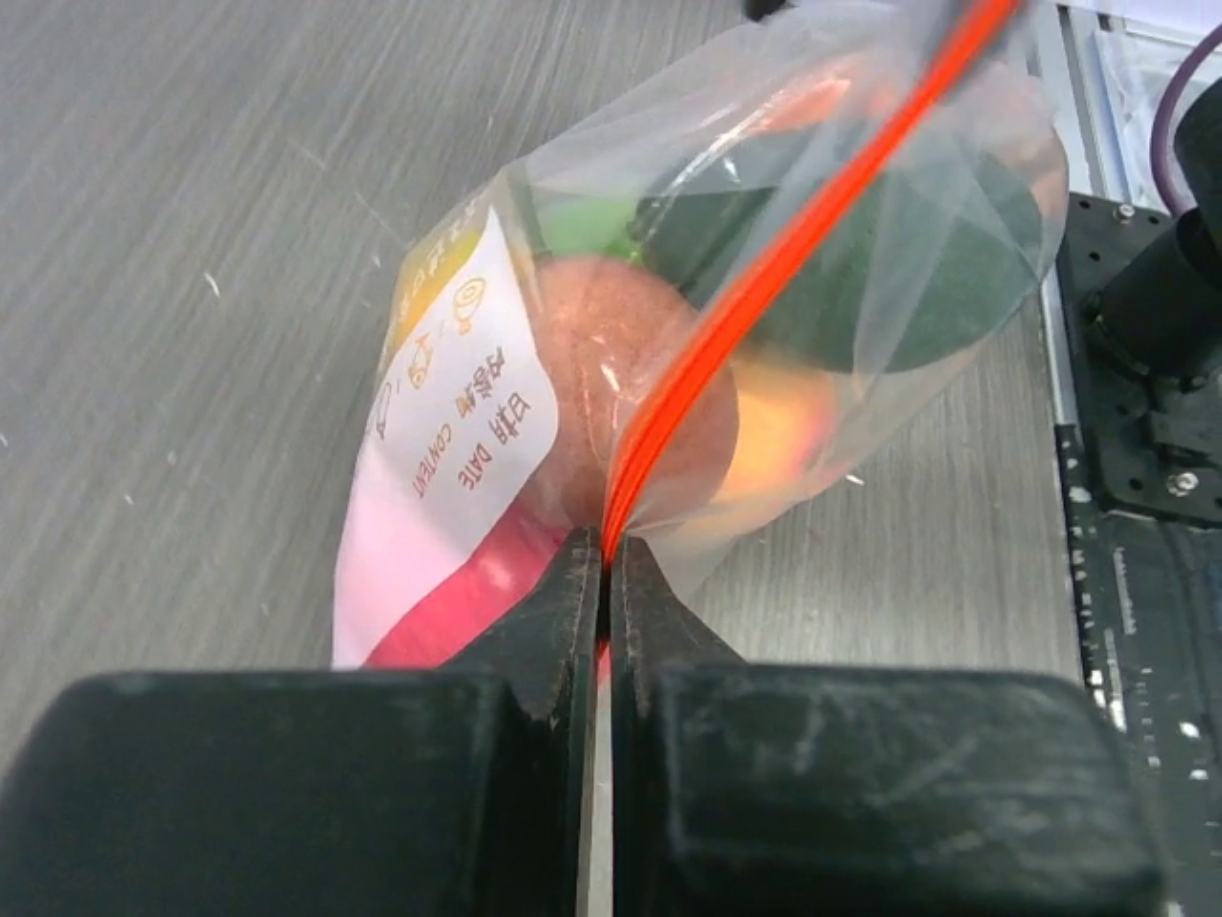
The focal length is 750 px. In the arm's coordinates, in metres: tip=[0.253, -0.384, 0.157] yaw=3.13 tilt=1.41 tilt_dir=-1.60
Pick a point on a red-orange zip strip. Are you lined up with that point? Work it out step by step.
Red-orange zip strip: pixel (669, 411)
Going straight down, the gripper lands at: (599, 547)
Gap right in the image ≈ 0.009 m
Gap up in the image ≈ 0.014 m
Image right, in the arm's axes = (cos(yaw), sin(yaw)) = (cos(3.13), sin(3.13)) = (-1.000, 0.012)
Image up, in the arm's axes = (-sin(yaw), cos(yaw)) = (-0.012, -1.000)
Move = gap right × image right + gap up × image up = 0.009 × (-1.000, 0.012) + 0.014 × (-0.012, -1.000) = (-0.009, -0.014) m
Goal = tip + move = (0.253, -0.384) + (-0.009, -0.014) = (0.244, -0.398) m
Distance to move = √((-0.009)² + (-0.014)²) = 0.017 m
Lined up (within 0.02 m)? 0.017 < 0.02, so yes
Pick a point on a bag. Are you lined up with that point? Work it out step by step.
Bag: pixel (575, 297)
Going straight down, the gripper lands at: (599, 547)
Gap right in the image ≈ -0.008 m
Gap up in the image ≈ 0.049 m
Image right, in the arm's axes = (cos(yaw), sin(yaw)) = (cos(3.13), sin(3.13)) = (-1.000, 0.012)
Image up, in the arm's axes = (-sin(yaw), cos(yaw)) = (-0.012, -1.000)
Move = gap right × image right + gap up × image up = -0.008 × (-1.000, 0.012) + 0.049 × (-0.012, -1.000) = (0.007, -0.049) m
Goal = tip + move = (0.253, -0.384) + (0.007, -0.049) = (0.260, -0.433) m
Distance to move = √(0.007² + (-0.049)²) = 0.049 m
Lined up (within 0.02 m)? 0.049 ≥ 0.02, so no
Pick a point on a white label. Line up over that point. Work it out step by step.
White label: pixel (464, 421)
Going straight down, the gripper lands at: (599, 547)
Gap right in the image ≈ -0.029 m
Gap up in the image ≈ 0.027 m
Image right, in the arm's axes = (cos(yaw), sin(yaw)) = (cos(3.13), sin(3.13)) = (-1.000, 0.012)
Image up, in the arm's axes = (-sin(yaw), cos(yaw)) = (-0.012, -1.000)
Move = gap right × image right + gap up × image up = -0.029 × (-1.000, 0.012) + 0.027 × (-0.012, -1.000) = (0.029, -0.027) m
Goal = tip + move = (0.253, -0.384) + (0.029, -0.027) = (0.282, -0.411) m
Distance to move = √(0.029² + (-0.027)²) = 0.040 m
Lined up before the move (within 0.02 m)? 0.040 ≥ 0.02, so no
